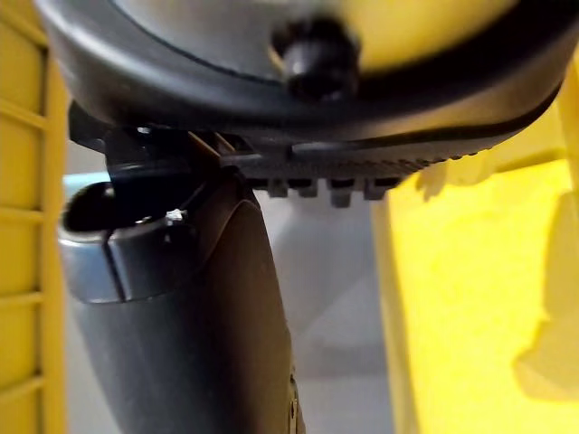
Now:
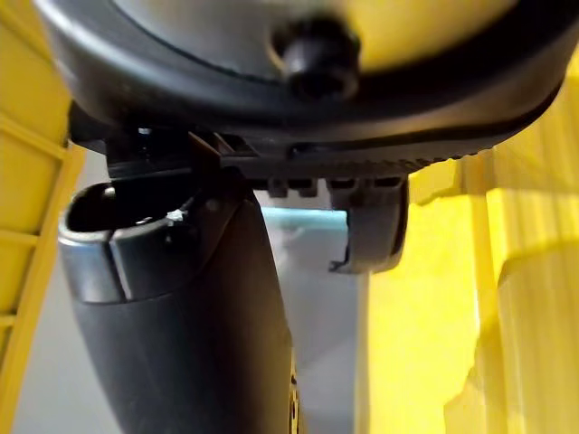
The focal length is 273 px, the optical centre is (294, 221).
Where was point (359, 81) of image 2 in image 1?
on the gripper
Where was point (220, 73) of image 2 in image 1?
moved
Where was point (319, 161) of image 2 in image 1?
on the gripper
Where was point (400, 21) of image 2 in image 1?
moved
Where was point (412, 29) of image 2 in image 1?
moved
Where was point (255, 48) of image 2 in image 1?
moved
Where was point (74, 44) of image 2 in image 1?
on the gripper
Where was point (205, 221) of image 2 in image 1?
on the gripper
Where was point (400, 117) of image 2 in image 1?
on the gripper
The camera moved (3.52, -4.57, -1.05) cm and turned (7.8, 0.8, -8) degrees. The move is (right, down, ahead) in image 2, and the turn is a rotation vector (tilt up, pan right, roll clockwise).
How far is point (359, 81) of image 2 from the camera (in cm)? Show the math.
Same point in image 1: it moves with the camera, so can't triangulate
Estimated depth ≈ 5.0 cm
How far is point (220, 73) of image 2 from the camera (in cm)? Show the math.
Same point in image 1: it moved, so can't triangulate
Estimated depth ≈ 5.2 cm
